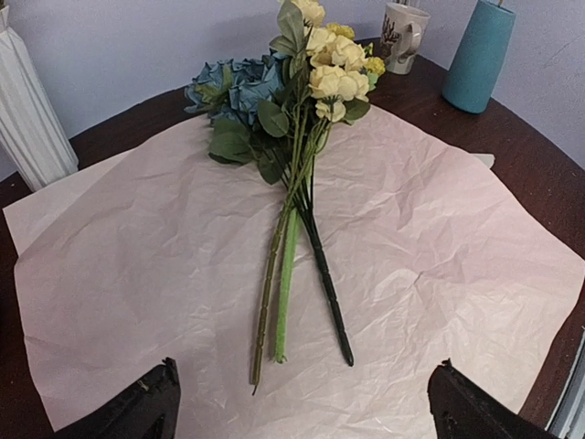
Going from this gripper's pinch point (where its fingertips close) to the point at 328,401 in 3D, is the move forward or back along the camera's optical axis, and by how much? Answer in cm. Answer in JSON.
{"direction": "forward", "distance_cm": 12.1}

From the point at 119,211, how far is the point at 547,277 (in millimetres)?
499

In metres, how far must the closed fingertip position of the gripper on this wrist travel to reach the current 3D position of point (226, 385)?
0.154

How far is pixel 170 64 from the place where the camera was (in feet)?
1.441

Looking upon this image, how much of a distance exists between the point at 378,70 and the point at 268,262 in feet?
1.425

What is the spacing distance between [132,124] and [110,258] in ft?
0.808

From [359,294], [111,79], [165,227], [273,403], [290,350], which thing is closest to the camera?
[273,403]

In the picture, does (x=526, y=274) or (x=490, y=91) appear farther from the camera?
(x=490, y=91)

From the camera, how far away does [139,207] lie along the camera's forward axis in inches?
12.01

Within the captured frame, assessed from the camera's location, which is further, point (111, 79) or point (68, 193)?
point (111, 79)

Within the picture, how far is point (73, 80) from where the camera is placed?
1.113ft

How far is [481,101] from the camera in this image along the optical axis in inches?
18.76

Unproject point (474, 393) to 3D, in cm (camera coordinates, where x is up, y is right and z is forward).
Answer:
(-4.6, 4.8, 6.8)

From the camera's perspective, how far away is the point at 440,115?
19.06 inches

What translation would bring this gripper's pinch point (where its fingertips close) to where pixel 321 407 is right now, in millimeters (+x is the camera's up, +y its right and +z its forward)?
(-87, 15, 118)

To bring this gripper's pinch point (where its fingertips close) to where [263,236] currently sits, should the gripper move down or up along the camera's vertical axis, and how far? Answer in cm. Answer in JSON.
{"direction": "up", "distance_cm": 4.5}

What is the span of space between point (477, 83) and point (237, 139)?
43.8 centimetres

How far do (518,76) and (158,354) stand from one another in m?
0.832

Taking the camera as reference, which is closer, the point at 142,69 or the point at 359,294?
the point at 359,294

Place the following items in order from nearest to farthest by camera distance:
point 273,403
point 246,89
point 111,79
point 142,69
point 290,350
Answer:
point 273,403 → point 290,350 → point 246,89 → point 111,79 → point 142,69

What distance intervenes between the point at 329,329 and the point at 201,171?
0.229 metres

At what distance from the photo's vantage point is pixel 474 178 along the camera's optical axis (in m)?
0.352

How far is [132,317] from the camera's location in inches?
9.25

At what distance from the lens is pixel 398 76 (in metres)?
0.560

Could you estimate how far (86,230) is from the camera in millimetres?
278

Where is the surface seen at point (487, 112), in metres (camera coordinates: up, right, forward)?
(0.244, 0.389, 0.529)

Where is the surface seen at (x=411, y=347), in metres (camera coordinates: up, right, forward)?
(-0.103, 0.096, 0.243)
